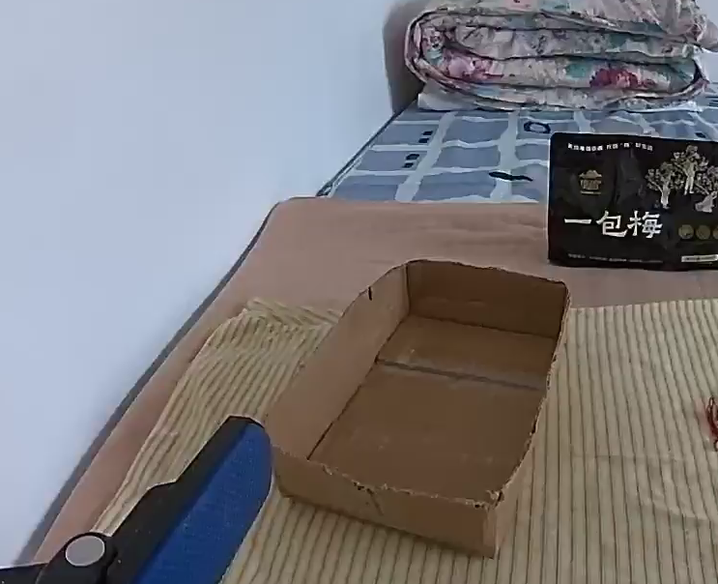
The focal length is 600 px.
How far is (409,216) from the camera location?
81.8 cm

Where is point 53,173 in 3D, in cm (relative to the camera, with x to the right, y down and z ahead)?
(-26.8, -9.3, 45.8)

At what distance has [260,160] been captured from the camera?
819mm

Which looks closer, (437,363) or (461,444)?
(461,444)

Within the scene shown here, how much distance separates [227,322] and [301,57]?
49.2 cm

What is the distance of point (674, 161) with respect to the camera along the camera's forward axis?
57.9cm

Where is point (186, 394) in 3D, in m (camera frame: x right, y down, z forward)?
(-0.164, 0.095, 0.535)

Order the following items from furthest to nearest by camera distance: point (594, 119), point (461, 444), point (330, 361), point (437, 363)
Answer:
point (594, 119) > point (437, 363) > point (330, 361) > point (461, 444)

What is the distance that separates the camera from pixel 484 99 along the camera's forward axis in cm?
132.2

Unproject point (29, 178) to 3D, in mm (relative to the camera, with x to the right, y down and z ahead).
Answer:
(-278, -85, 431)

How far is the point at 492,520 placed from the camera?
1.071 ft

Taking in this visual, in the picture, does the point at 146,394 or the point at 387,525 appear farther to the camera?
the point at 146,394

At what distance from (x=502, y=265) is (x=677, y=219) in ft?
0.69

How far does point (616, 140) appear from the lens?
0.60m

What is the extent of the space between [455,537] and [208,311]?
16.11 inches

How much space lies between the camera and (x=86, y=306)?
0.51m

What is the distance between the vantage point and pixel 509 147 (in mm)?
1073

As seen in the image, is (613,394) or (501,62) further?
(501,62)

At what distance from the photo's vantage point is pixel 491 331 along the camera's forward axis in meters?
0.55

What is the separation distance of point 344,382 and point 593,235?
33.3 centimetres

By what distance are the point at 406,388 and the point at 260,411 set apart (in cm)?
12.8

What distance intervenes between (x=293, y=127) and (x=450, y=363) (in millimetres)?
532

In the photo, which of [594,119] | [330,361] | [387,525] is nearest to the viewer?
[387,525]
